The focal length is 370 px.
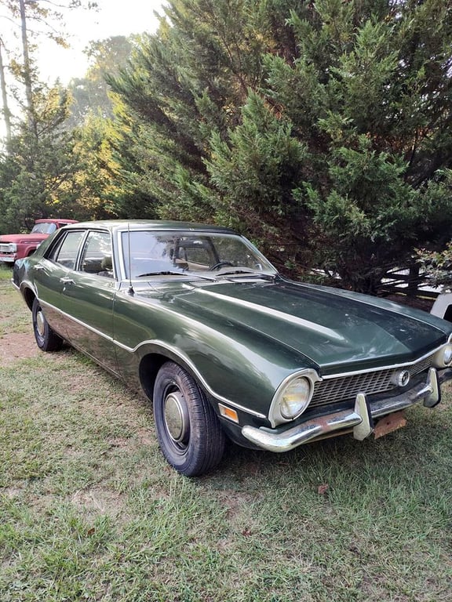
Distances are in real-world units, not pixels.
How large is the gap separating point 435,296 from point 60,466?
19.0 feet

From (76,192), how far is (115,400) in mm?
11649

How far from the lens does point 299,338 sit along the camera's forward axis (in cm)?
202

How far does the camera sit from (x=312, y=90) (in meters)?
4.16

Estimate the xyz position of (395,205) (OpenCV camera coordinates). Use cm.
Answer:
(177, -100, 390)

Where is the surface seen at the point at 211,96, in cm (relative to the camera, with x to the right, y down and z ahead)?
(-22, -314, 573)

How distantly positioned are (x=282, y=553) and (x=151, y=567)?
590 millimetres

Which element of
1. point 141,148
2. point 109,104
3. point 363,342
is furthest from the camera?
point 109,104

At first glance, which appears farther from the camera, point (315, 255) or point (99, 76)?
point (99, 76)

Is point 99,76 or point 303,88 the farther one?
point 99,76

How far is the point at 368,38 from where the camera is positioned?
361cm

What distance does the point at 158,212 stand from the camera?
23.2 feet

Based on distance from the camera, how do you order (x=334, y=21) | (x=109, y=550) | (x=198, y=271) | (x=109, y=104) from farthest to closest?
1. (x=109, y=104)
2. (x=334, y=21)
3. (x=198, y=271)
4. (x=109, y=550)

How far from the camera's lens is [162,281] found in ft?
9.50

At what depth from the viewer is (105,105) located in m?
38.9

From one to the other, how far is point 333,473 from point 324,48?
440 cm

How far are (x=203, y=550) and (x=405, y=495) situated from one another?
1151 millimetres

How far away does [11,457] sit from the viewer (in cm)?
235

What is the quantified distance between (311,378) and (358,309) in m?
1.07

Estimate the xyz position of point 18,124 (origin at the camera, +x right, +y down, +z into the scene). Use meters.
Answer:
(-7.21, -6.14, 12.97)

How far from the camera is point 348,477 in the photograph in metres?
2.20

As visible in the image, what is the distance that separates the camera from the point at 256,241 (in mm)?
5242

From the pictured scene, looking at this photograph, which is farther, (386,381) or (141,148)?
(141,148)
